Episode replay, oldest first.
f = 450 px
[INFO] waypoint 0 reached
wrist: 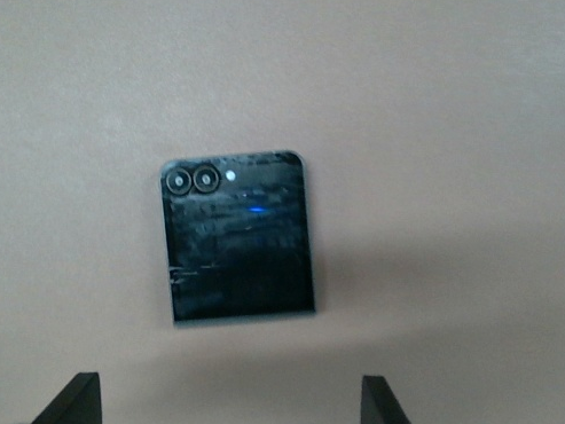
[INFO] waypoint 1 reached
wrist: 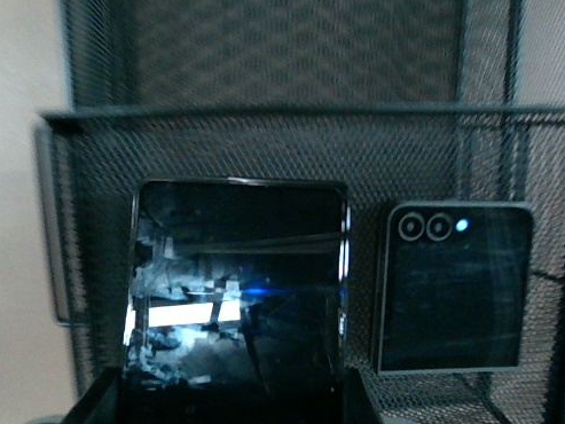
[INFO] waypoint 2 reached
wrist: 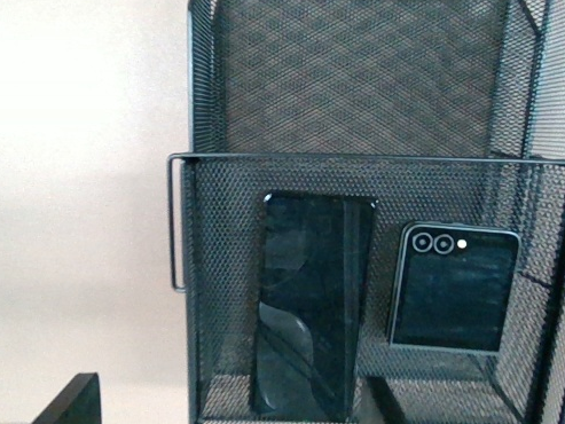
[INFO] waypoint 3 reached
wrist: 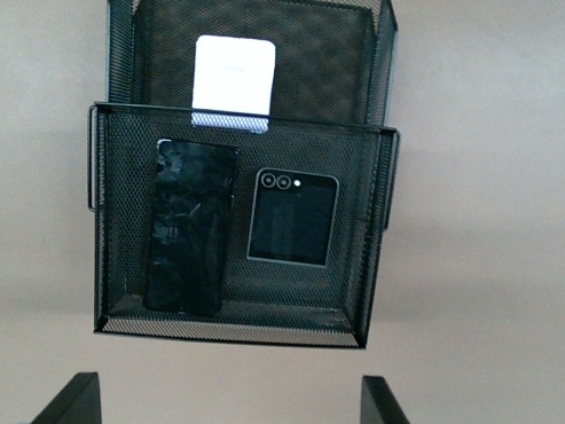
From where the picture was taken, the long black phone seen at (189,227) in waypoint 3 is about 39.1 centimeters away.
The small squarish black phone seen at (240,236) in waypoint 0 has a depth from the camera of 21.9 centimeters.
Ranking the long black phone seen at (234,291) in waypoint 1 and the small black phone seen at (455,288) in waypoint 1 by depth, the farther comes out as the small black phone.
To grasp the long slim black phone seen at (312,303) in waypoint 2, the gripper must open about 6.5 centimeters.
